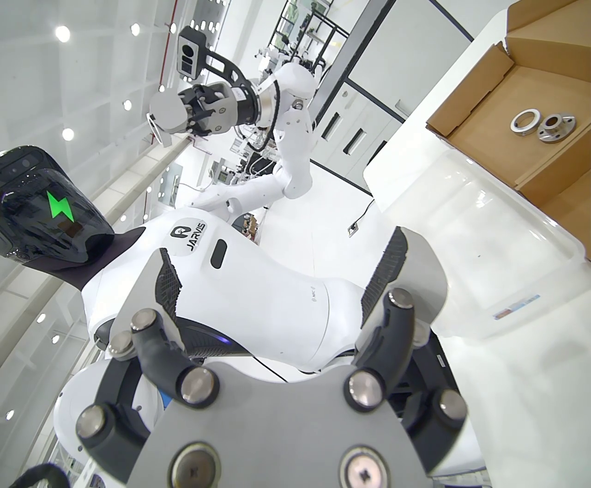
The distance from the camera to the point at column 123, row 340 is 7.4cm.
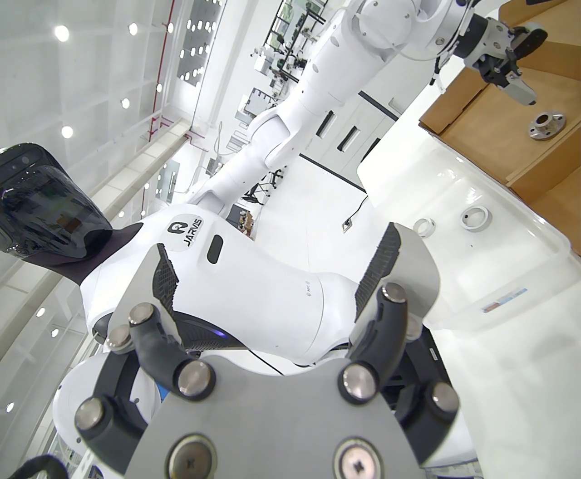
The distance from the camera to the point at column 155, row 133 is 465.2cm.
